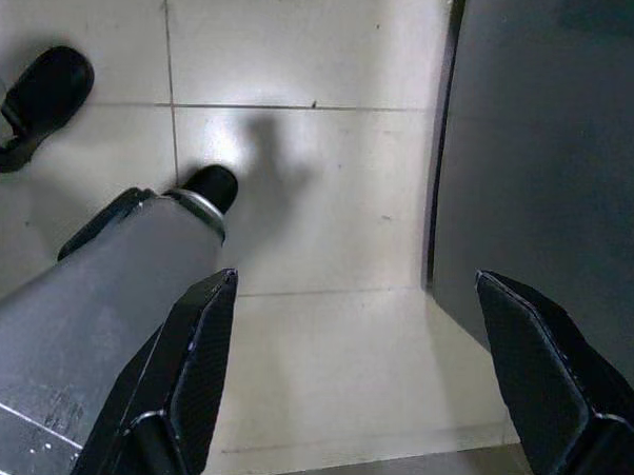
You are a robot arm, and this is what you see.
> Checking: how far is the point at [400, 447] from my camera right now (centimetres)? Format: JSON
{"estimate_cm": 79}
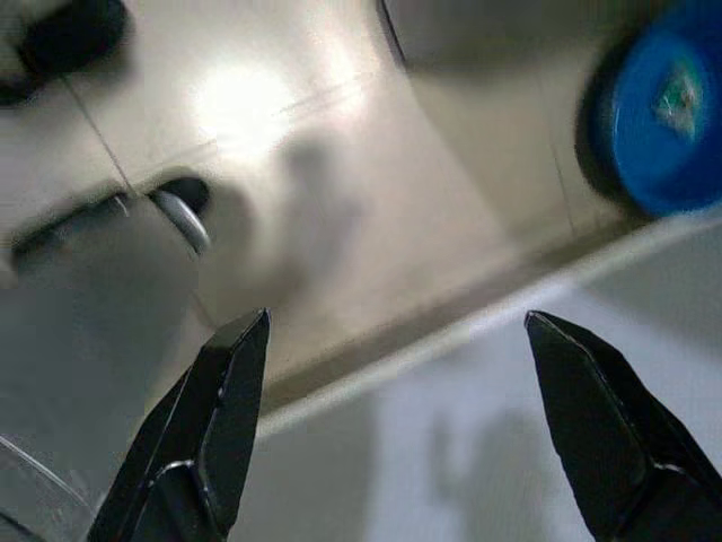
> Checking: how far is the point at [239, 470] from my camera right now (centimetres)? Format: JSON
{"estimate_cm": 8}
